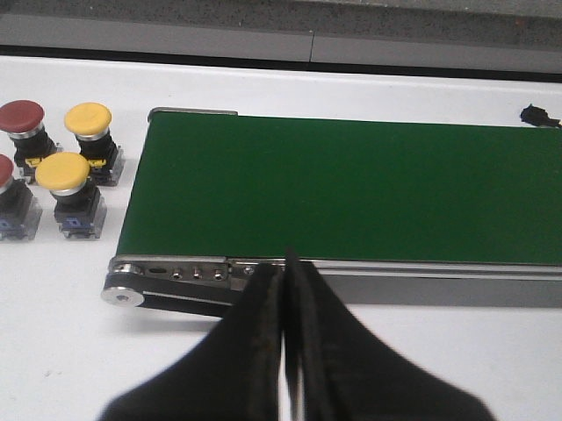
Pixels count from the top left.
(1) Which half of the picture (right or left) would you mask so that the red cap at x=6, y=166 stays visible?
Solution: right
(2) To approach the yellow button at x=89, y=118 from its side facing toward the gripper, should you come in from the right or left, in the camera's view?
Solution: right
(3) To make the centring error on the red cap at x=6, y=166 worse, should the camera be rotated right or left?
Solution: right
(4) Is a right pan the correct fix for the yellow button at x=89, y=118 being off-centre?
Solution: no
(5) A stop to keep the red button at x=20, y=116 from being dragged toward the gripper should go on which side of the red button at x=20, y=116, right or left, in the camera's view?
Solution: right
